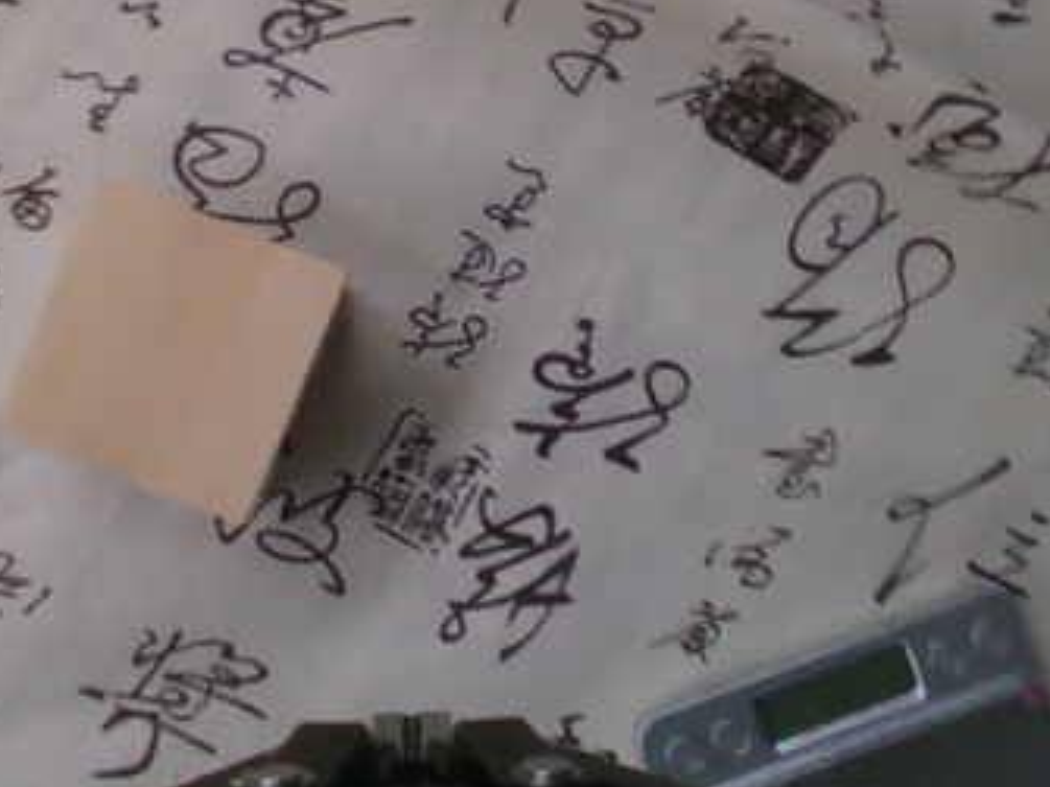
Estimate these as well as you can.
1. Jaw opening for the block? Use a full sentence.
The real-world width of the block is close to 0.060 m.
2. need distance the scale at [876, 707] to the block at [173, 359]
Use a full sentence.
The actual distance between the scale and the block is close to 0.192 m.
